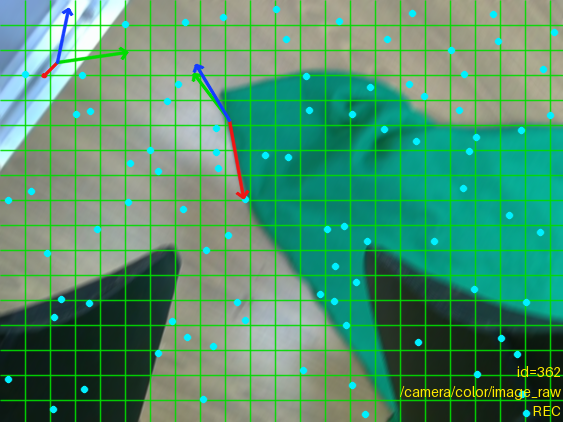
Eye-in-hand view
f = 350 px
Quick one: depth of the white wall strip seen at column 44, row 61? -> 22.7 centimeters.
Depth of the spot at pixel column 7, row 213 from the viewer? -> 23.5 centimeters.
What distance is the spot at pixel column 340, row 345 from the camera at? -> 30.9 centimeters.
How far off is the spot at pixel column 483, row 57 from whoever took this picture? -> 30.1 centimeters.
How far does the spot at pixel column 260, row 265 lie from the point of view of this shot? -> 28.2 centimeters.
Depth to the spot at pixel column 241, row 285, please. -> 28.0 centimeters.
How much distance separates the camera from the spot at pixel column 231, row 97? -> 25.6 centimeters.
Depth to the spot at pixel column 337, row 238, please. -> 29.0 centimeters.
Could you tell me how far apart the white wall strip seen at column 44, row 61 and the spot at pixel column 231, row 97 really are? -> 12.5 centimeters.
